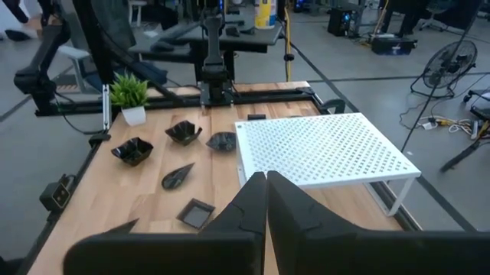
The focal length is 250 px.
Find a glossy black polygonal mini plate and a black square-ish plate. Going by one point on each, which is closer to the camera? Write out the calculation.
Glossy black polygonal mini plate: at (133, 152), depth ≈ 66.0 cm
Black square-ish plate: at (194, 214), depth ≈ 52.4 cm
Comparison: 52.4 < 66.0
Answer: black square-ish plate
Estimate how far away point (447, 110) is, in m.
2.561
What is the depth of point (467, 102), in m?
2.677
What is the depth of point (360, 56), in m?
3.812
